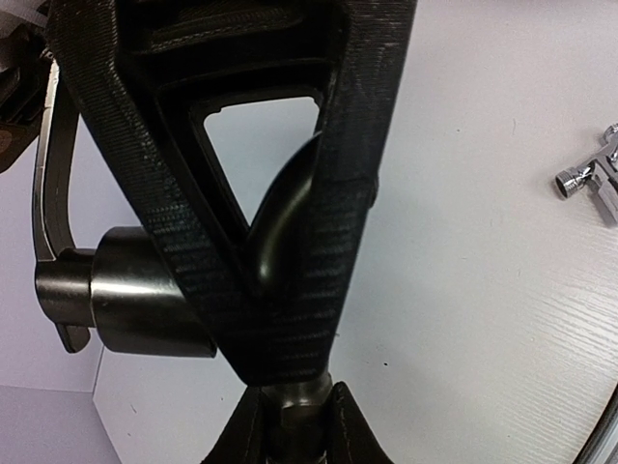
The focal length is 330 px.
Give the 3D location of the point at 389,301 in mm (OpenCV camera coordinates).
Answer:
(75, 63, 266)

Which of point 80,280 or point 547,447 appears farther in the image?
point 547,447

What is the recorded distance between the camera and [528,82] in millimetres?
228

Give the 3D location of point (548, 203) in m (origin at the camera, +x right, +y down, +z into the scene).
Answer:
(0.190, -0.018, 0.202)

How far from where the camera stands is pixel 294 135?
1.286 ft

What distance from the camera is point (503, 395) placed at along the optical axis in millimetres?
187

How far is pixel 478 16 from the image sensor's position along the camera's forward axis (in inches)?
10.71

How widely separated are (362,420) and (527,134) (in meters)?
0.26

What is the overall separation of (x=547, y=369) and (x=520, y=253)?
3.53 inches

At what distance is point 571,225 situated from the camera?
0.19 meters

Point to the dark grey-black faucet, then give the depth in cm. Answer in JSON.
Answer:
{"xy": [146, 304], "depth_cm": 6.8}

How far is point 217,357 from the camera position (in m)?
0.37

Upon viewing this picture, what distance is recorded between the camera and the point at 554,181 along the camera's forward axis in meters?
0.20

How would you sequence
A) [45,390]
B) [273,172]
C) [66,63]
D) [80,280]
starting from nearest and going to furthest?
[66,63] < [80,280] < [273,172] < [45,390]

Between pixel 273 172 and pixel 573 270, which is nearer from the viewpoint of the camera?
pixel 573 270

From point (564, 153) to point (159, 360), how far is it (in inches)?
22.16

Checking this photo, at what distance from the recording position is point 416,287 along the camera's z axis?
10.04 inches

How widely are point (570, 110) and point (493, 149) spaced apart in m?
0.08
